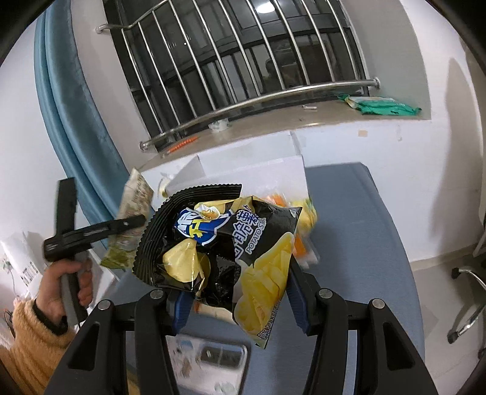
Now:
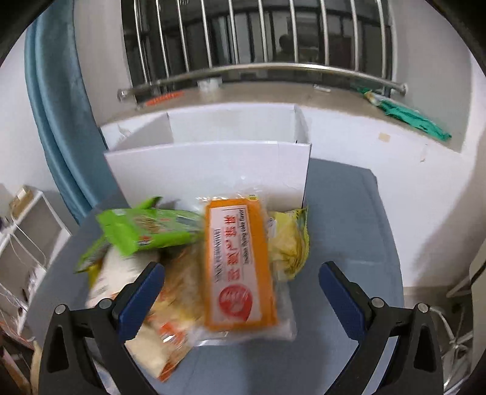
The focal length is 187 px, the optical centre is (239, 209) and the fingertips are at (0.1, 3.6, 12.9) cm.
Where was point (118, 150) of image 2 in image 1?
[172, 185]
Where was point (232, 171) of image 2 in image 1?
[259, 184]
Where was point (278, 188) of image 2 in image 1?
[291, 188]
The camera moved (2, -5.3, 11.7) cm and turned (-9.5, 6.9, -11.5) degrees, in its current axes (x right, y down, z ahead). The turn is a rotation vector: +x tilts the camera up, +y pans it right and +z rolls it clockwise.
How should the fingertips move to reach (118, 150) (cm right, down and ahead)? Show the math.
Same point in image 1: (172, 185)
Lens distortion: too large to triangulate
Depth ≈ 24.7 cm
Right of the camera ≈ -19.8 cm
Down from the camera ≈ -9.5 cm
Offset = (right, down, depth) − fingertips = (-19.8, -9.5, 24.7) − (0.1, 3.6, 12.9) = (-19.9, -13.1, 11.8) cm
Would the fingertips close on that exact spot? no
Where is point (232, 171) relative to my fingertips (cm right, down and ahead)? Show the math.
Same point in image 1: (259, 184)
Lens distortion: small
Corrected for the turn = (259, 184) rotated by (9.5, -6.9, 11.5) degrees = (245, 154)
Disparity in y = 154 − 171 = -17 px
Pixels from centre = 154 − 209 = -55 px
Depth = (focal length × move down − pixels from centre × move ahead) / disparity = (187 × (-5.3) − (-55) × 11.7) / (-17) = (-991.1 − (-643.5)) / (-17) = -347.6 / (-17) = 20.4 cm
Right of the camera = (x − centre x) × depth / focal length = (232 − 239) × 20.4 / 187 = -0.8 cm
Down from the camera = (y − centre y) × depth / focal length = (171 − 209) × 20.4 / 187 = -4.1 cm
Offset = (right, down, depth) − fingertips = (-0.8, -4.1, 20.4) − (0.1, 3.6, 12.9) = (-0.9, -7.7, 7.5) cm
Would the fingertips close on that exact spot? no
